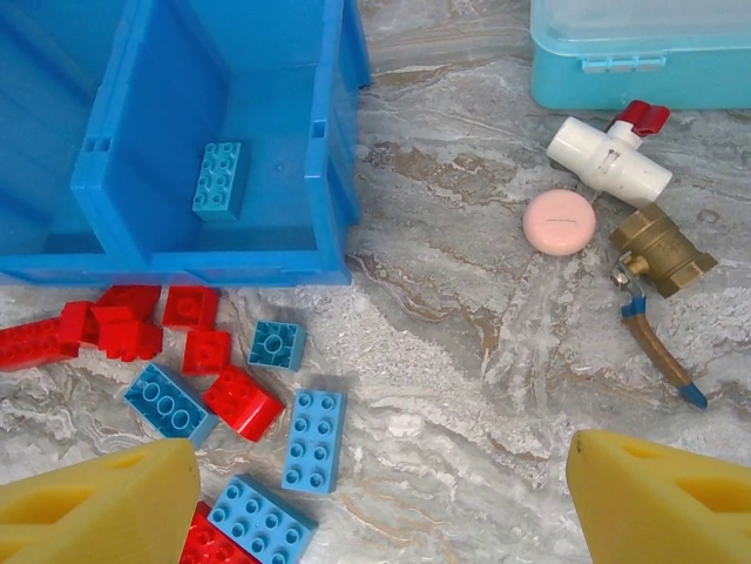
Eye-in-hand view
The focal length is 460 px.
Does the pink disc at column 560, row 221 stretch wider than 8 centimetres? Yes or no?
no
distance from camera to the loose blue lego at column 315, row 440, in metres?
0.299
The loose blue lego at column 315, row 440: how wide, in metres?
0.034
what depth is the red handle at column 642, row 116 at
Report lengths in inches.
12.0
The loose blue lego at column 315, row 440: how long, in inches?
2.5
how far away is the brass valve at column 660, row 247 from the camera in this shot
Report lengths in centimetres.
29.0
